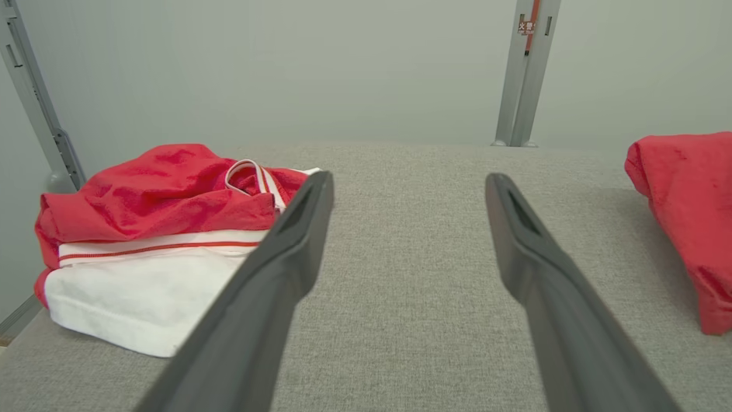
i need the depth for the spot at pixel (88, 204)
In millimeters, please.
I'd say 312 mm.
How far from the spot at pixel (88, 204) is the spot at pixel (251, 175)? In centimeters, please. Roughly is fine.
Just about 12 cm.
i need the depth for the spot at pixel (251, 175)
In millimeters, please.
Around 344 mm.
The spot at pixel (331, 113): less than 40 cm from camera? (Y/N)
N.
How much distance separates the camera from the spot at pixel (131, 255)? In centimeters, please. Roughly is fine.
The depth is 31 cm.
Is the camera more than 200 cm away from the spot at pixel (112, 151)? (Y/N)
N.
